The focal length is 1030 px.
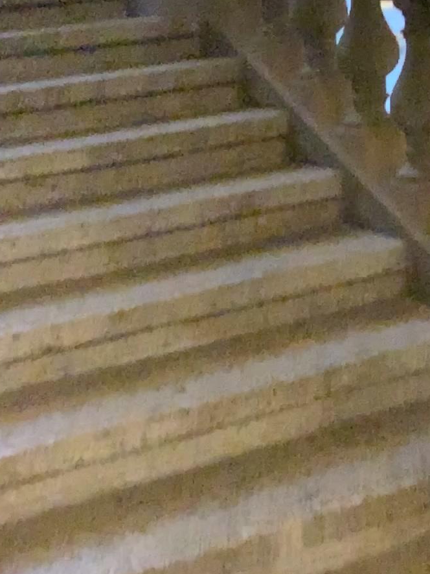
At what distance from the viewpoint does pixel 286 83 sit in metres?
3.34

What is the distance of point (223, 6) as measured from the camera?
3674 millimetres

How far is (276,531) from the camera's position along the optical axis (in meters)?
2.03

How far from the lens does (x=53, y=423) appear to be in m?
2.24

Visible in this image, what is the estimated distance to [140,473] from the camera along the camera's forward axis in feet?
7.28

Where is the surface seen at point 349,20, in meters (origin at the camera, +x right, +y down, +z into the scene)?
(0.38, -0.74, 2.94)

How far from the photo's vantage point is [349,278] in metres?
2.73

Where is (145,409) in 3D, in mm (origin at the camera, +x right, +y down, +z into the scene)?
(-153, 269, 2271)

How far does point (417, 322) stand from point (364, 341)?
18 centimetres

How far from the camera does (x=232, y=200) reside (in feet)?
10.0

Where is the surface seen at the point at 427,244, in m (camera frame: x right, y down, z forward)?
(0.56, -0.11, 2.74)

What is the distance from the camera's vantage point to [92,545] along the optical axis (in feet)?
6.74

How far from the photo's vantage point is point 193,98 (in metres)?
3.46
